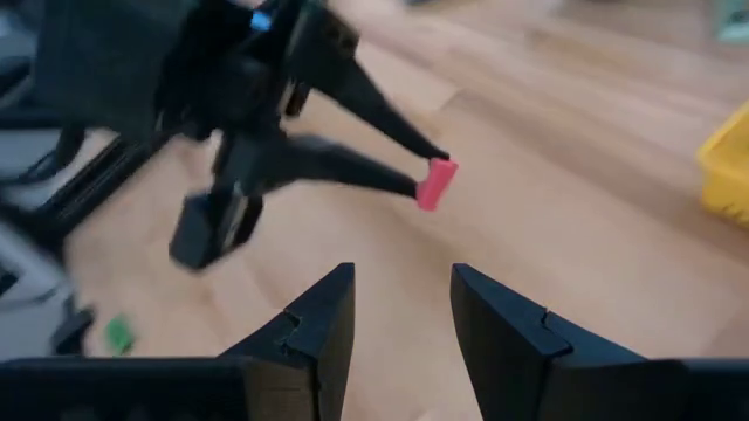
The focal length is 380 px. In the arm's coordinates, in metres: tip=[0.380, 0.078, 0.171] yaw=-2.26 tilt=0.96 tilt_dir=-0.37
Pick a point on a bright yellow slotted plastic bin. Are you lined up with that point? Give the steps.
Bright yellow slotted plastic bin: pixel (723, 152)
Spot straight below the gripper: (501, 368)
Offset right in the picture ≈ 0.146 m
Offset up in the picture ≈ 0.101 m
Picture right, in the arm's axes = (cos(yaw), sin(yaw)) = (cos(-2.26), sin(-2.26)) = (-0.636, -0.772)
Picture up, in the arm's axes = (-sin(yaw), cos(yaw)) = (0.772, -0.636)
Move = offset right × picture right + offset up × picture up = 0.146 × (-0.636, -0.772) + 0.101 × (0.772, -0.636) = (-0.015, -0.177) m
Goal = tip + move = (0.380, 0.078) + (-0.015, -0.177) = (0.365, -0.099) m
Length of the move = √((-0.015)² + (-0.177)²) = 0.178 m
Lined up (within 0.02 m)? 0.178 ≥ 0.02, so no
